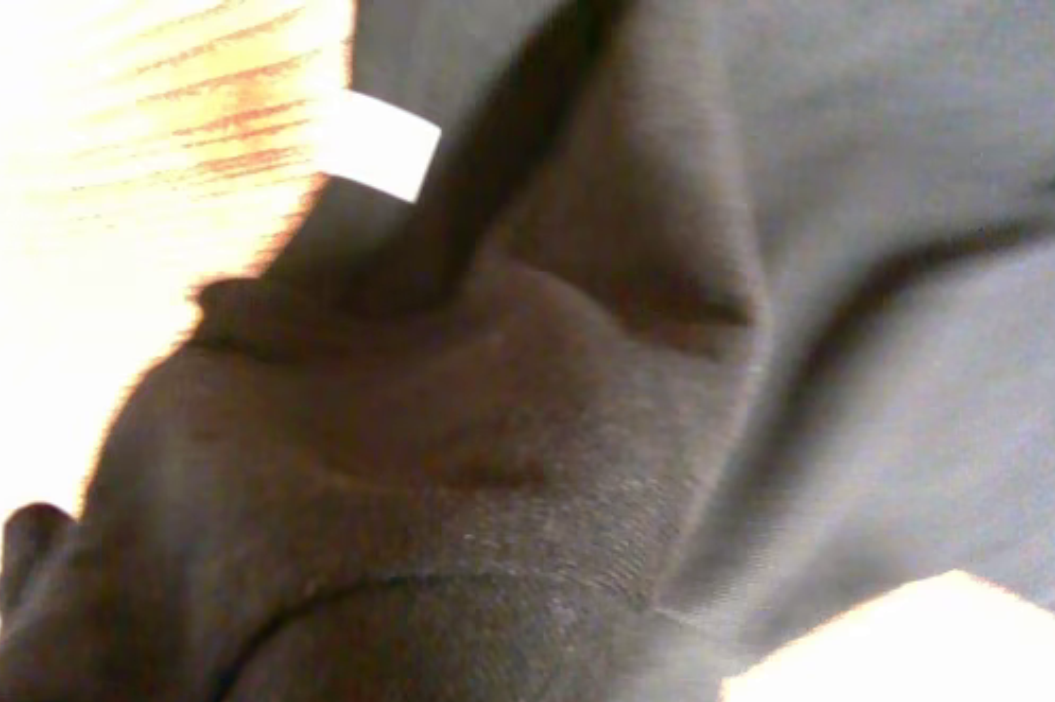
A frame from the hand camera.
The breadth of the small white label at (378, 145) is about 37 mm.
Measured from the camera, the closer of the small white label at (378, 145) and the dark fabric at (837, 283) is the small white label.
